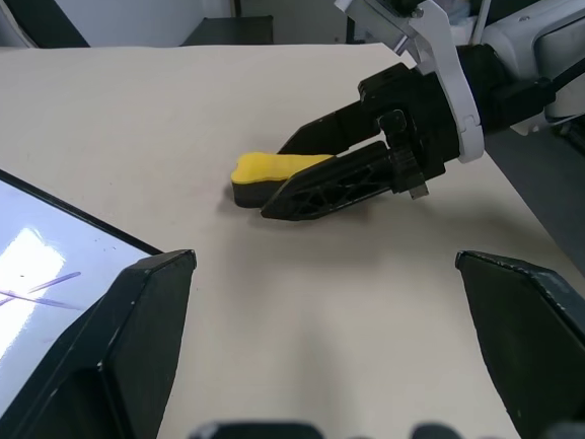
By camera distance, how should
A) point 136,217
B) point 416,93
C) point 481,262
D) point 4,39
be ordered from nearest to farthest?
point 481,262
point 416,93
point 136,217
point 4,39

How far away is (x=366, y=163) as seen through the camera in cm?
20.1

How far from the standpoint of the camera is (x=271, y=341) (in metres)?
0.182

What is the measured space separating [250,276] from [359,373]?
75 millimetres

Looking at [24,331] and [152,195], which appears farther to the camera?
[152,195]

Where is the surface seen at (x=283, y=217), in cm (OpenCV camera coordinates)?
(-0.5, -0.1, 23.5)

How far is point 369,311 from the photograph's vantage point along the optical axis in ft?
0.652

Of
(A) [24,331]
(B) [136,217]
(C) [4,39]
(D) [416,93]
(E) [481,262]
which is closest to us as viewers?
(E) [481,262]

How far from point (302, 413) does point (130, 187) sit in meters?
0.202

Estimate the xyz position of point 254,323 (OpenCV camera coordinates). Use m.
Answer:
(-0.018, 0.050, 0.189)

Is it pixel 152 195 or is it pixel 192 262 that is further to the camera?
pixel 152 195

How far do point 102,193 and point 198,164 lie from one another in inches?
2.77

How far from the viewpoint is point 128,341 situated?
6.3 cm

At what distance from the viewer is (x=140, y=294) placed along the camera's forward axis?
69 mm

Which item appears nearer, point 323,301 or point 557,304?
point 557,304

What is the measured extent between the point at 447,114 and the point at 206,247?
0.489ft

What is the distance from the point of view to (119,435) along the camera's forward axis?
63 mm

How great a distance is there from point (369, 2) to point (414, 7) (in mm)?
21

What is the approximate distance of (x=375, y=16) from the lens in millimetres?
186

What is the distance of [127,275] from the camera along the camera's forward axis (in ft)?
0.243

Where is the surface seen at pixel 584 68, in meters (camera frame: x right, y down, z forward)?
(0.144, -0.075, 0.193)

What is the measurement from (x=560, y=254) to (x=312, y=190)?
0.156 metres

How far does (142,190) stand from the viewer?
280 mm
